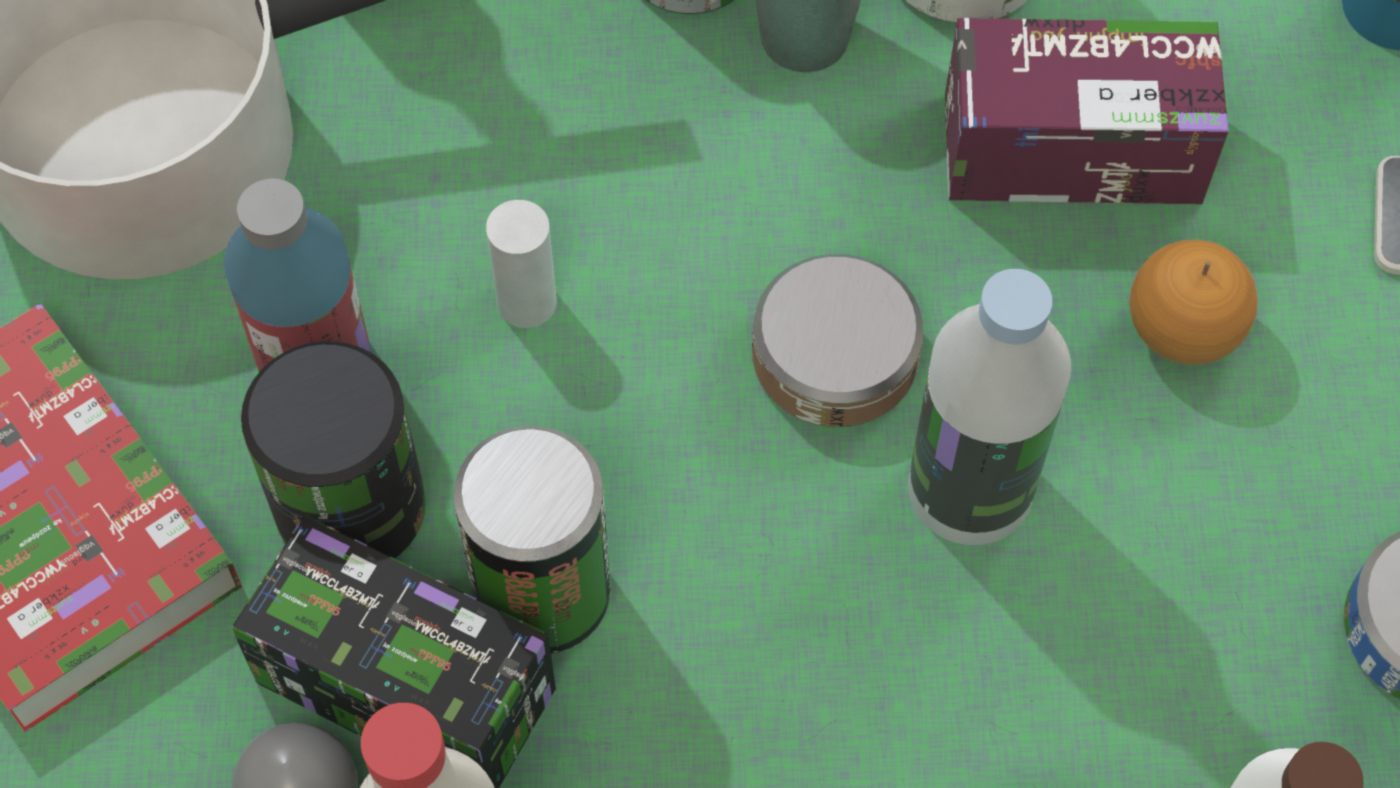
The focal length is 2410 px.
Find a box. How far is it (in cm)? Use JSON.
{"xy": [393, 646], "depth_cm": 108.2}
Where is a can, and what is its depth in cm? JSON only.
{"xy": [837, 340], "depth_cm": 119.7}
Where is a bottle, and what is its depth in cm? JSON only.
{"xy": [989, 412], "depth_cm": 106.4}
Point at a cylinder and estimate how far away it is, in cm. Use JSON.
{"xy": [522, 263], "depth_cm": 118.2}
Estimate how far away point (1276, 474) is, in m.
1.20
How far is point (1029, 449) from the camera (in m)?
1.10
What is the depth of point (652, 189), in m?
1.28
